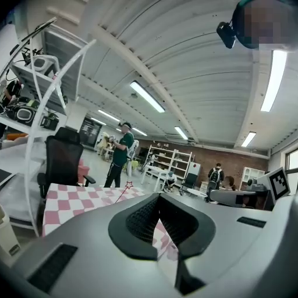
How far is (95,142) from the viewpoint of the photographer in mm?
5654

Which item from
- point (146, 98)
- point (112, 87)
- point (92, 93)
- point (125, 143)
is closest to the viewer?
point (125, 143)

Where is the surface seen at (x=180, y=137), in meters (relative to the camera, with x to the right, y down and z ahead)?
(1.787, -0.662, 4.837)

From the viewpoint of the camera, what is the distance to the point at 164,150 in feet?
17.724

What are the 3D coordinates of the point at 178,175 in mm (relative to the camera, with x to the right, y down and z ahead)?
(1643, 1479, 4564)

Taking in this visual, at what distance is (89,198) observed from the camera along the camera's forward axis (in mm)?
492

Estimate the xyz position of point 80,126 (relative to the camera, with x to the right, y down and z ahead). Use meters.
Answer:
(-4.397, -1.411, 4.831)

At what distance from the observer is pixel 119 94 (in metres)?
2.981

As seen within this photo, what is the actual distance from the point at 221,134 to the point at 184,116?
187.3 centimetres

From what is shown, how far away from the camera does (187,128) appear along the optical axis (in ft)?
11.127

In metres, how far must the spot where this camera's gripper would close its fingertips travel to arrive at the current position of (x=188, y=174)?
4.370

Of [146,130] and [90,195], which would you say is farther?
[146,130]

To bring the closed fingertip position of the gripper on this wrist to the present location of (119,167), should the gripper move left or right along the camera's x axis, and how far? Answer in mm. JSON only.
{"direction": "left", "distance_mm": 641}

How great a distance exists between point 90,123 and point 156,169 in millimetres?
5111

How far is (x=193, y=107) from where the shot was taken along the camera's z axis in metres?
2.343

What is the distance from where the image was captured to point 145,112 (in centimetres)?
383.1

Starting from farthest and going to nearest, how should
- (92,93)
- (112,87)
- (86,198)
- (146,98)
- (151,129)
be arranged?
(151,129) > (92,93) > (112,87) > (146,98) > (86,198)

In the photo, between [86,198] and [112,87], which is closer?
[86,198]

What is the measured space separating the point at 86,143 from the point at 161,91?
5.667 metres

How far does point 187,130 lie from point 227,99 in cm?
255.1

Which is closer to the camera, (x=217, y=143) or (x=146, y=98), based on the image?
(x=146, y=98)

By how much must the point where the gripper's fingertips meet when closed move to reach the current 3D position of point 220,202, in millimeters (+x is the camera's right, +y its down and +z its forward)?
(136, 67, 32)

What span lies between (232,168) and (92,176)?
5731mm

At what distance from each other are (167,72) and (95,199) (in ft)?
7.778

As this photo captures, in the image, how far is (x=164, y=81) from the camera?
179.9 cm

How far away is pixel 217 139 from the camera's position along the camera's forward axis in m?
3.472

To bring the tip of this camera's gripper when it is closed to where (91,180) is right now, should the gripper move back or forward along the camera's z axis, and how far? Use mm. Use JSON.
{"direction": "forward", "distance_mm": 881}
